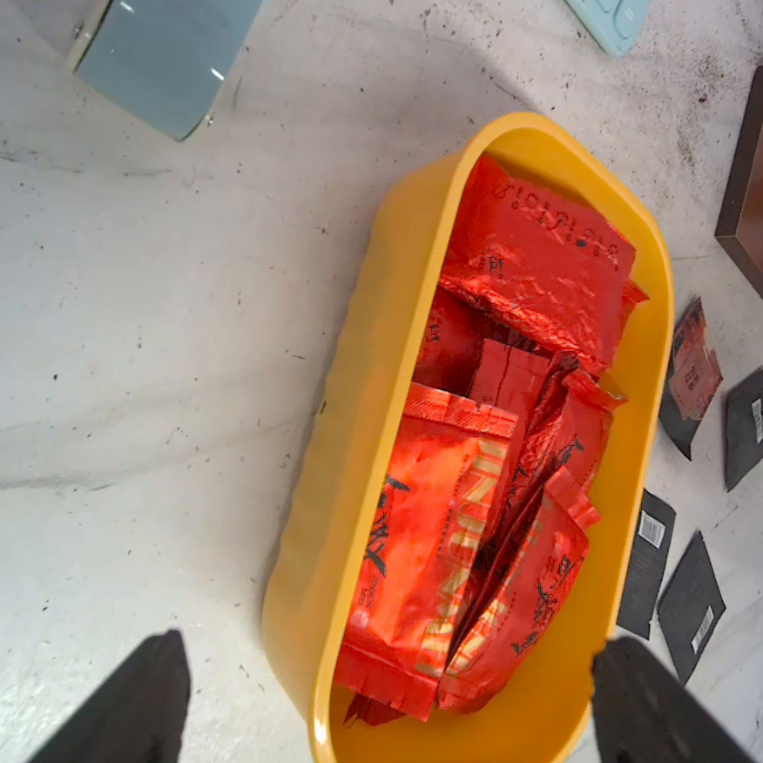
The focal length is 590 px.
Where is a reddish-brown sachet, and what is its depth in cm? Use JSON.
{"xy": [455, 434], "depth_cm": 21.2}
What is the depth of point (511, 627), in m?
0.26
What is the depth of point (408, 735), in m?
0.24
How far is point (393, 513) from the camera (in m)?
0.21
